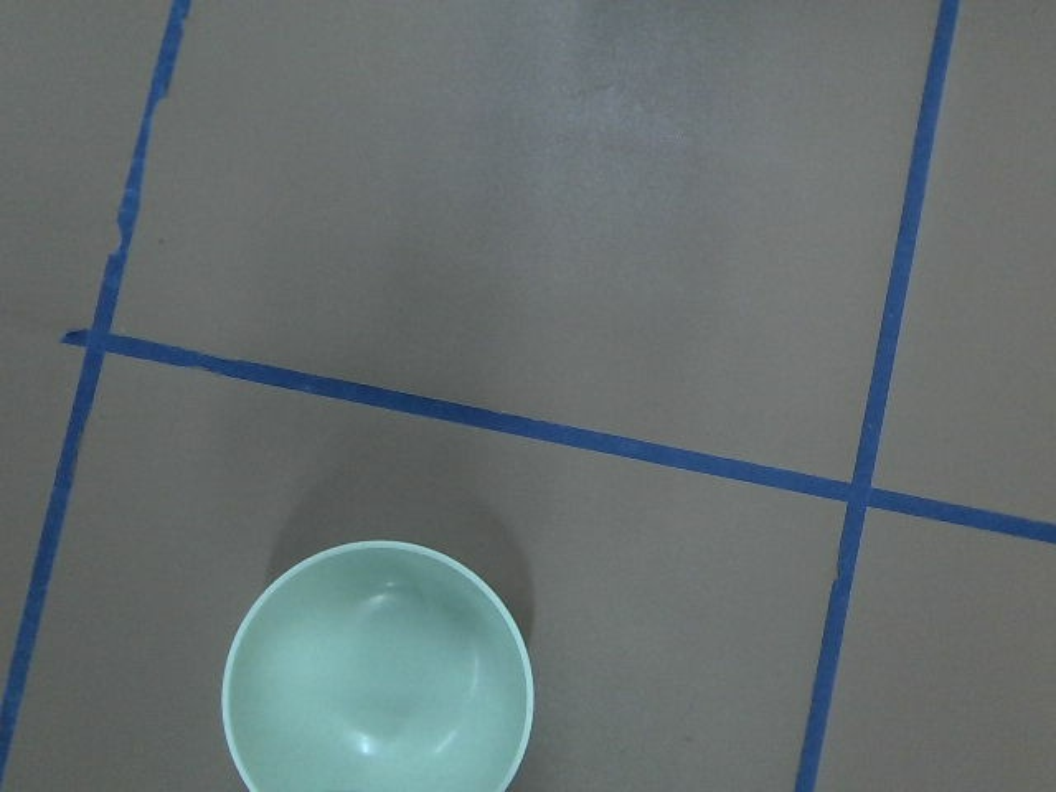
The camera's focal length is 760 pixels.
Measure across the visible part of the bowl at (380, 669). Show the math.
True size ≈ 13.3 cm
Opposite edges: (226, 666), (530, 666)
Size in pixels = 530 - 226 = 304 px
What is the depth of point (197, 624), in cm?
38.5
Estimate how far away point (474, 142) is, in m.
0.399
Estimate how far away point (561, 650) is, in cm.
38.6
